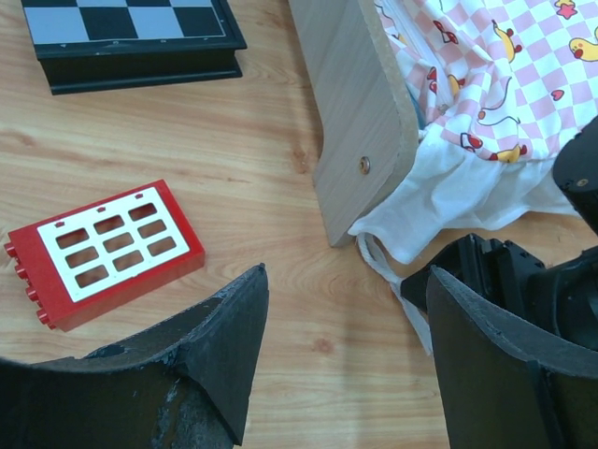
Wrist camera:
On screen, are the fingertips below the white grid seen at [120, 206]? Yes.
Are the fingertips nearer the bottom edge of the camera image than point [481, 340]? No.
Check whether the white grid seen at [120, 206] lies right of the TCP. no
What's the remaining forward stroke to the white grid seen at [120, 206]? I'd say 10.0 centimetres.
